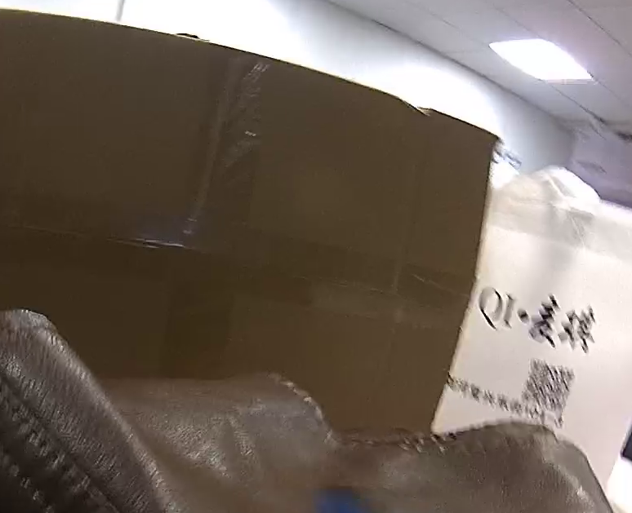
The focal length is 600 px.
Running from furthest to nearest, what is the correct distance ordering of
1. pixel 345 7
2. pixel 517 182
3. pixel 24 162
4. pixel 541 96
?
pixel 541 96, pixel 345 7, pixel 517 182, pixel 24 162

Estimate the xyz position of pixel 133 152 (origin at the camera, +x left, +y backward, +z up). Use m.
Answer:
(0.113, -0.372, 0.068)

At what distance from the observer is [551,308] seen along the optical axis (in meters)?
0.510

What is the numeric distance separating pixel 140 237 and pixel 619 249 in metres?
0.400

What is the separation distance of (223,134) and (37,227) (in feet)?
0.436

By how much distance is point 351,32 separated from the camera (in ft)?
14.828

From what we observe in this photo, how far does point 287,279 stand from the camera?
0.415 m

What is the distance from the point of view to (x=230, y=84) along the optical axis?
38.7 centimetres

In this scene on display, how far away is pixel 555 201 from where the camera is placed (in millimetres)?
498

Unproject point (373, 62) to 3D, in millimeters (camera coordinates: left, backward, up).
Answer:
(-488, -4627, 1525)

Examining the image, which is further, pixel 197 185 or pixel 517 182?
pixel 517 182

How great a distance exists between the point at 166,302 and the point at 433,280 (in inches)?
7.72

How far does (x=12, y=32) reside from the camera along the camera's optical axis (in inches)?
13.28

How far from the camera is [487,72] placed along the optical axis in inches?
199.60

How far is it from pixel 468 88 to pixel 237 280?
508.4cm

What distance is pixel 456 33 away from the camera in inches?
172.37

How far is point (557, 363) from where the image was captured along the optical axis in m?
0.517

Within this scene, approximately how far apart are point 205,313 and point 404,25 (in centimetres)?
463.7

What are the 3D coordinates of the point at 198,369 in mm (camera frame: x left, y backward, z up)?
(79, -401, -76)

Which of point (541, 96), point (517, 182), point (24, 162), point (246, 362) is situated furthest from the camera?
point (541, 96)

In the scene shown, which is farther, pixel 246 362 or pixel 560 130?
pixel 560 130

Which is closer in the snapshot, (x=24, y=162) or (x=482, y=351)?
(x=24, y=162)

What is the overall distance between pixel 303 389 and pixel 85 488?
0.359m
